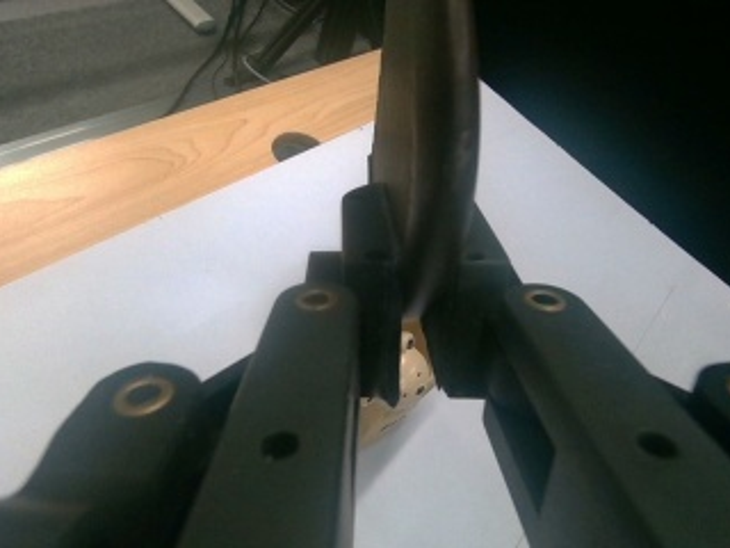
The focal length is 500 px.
the dark curved utensil @ (427,138) observed depth (meters): 0.074
point (477,460) distance from lens (meters): 0.303
point (65,199) range from camera (meters): 0.340
